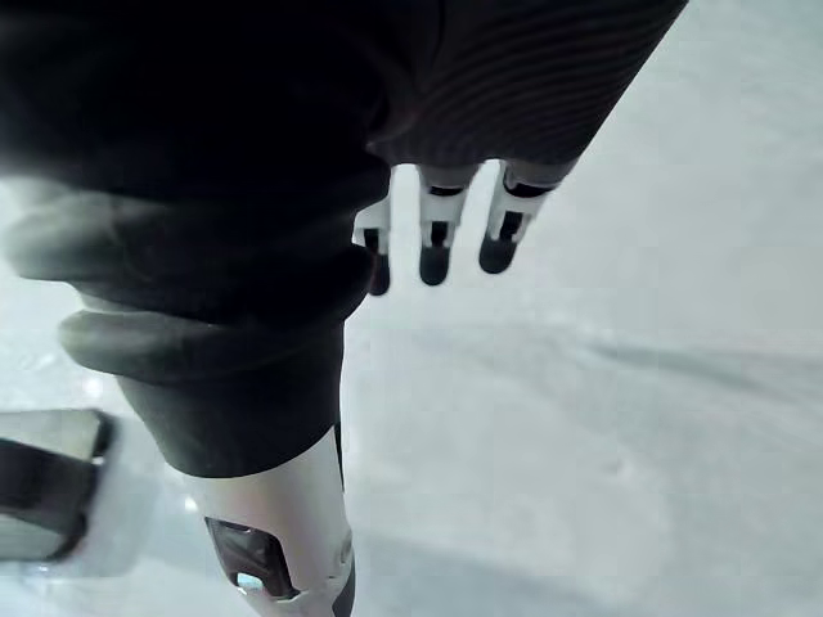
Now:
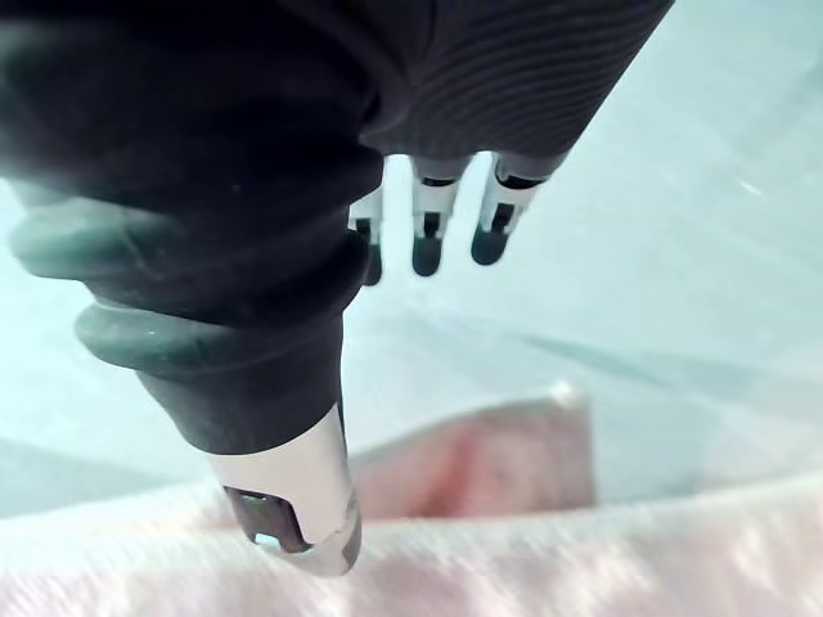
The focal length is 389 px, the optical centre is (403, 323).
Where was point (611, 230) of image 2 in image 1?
[755, 232]
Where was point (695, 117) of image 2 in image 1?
out of view
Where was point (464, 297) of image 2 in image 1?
[590, 322]
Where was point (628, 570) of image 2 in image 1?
out of view
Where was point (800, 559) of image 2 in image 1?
out of view
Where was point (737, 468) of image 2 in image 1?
out of view
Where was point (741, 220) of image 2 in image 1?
out of view
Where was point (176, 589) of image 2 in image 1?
out of view
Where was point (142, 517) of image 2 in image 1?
hidden
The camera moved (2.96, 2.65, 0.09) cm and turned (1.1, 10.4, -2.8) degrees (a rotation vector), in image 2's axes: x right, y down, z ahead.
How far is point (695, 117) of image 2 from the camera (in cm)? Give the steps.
Match in image 1: out of view, so can't triangulate
Estimated depth ≈ 40.8 cm
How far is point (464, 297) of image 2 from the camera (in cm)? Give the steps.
Match in image 1: (590, 322)
Lens distortion: small
With the camera's turn undone = (590, 322) rotated by (-1.1, -10.4, 2.8) degrees = (509, 336)
Shift in x = 509 - 464 = 45 px
Pixels from centre = 509 - 403 = 106 px
Depth = (focal length * move right - pixels from centre * move ahead) / shift = (389 * 2.96 - 106 * 0.09) / 45 = (1151.44 - 9.54) / 45 = 1141.9 / 45 = 25.4 cm
